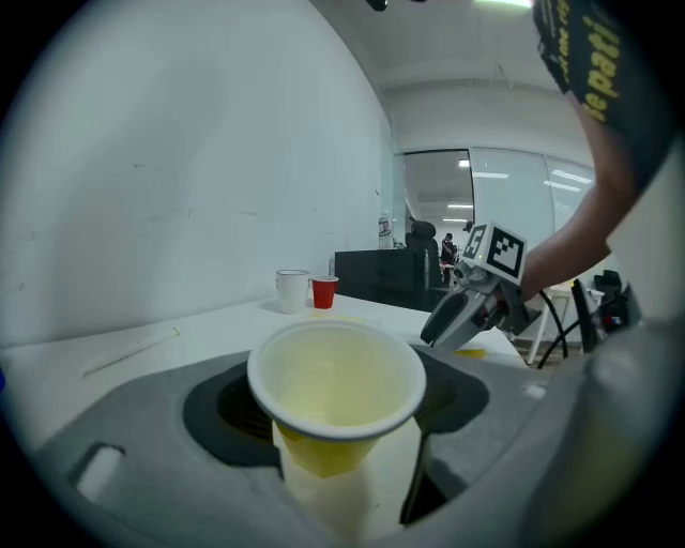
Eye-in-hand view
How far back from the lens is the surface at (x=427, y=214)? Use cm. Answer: Depth: 207.5 cm.
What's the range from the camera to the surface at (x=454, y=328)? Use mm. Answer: 179 mm from the camera.
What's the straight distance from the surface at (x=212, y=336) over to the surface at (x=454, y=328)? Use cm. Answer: 36.9 cm or so.
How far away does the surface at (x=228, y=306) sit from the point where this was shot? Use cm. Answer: Roughly 35.9 cm.
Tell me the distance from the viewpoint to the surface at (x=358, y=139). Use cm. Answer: The camera is 87.3 cm from the surface at (x=358, y=139).
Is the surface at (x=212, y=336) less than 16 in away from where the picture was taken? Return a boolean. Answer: true
